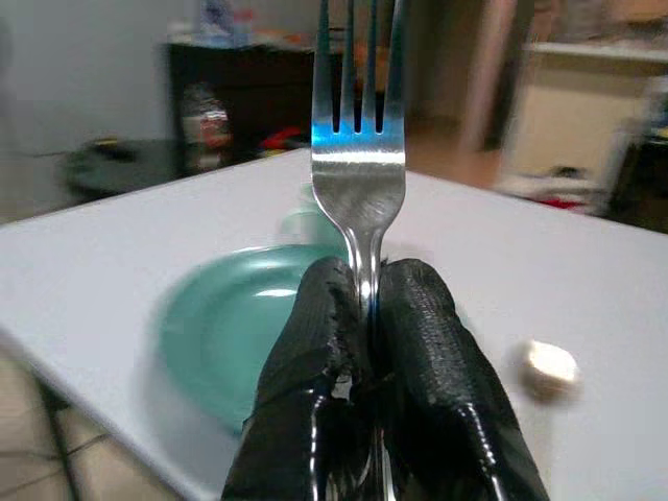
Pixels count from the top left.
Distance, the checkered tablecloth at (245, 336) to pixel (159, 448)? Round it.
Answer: I'd need a view that shows the checkered tablecloth, and this one doesn't.
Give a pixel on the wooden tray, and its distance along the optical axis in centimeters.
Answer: I don't see any wooden tray in this image.
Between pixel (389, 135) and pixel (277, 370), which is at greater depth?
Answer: Pixel (389, 135), by depth.
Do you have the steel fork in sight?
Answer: Yes.
